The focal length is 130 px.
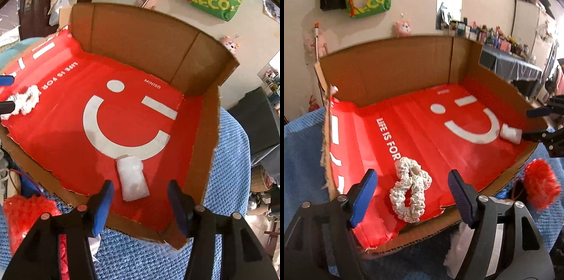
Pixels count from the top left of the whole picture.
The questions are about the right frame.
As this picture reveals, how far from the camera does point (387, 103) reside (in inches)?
10.59

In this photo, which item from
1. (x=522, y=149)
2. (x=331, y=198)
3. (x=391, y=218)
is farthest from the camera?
(x=522, y=149)

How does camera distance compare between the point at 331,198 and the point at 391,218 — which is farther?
the point at 391,218

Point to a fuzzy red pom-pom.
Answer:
(542, 185)

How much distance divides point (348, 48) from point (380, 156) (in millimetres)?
191

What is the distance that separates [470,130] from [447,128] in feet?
0.146

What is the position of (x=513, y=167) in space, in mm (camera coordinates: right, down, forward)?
(140, 43, 170)

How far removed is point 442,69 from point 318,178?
13.52 inches

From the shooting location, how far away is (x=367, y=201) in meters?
0.086

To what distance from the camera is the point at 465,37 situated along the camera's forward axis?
0.969m

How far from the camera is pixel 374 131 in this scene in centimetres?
22.0

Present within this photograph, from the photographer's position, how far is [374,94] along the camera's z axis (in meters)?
0.251

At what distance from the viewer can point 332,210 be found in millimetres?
56

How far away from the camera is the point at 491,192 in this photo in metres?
0.134

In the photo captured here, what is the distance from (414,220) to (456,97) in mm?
277

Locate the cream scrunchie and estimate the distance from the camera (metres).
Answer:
(411,190), 0.151 metres

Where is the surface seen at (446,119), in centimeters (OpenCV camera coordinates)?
(4.3, -3.9, 25.0)

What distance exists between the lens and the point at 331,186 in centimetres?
9.8

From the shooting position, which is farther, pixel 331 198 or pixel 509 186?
pixel 509 186
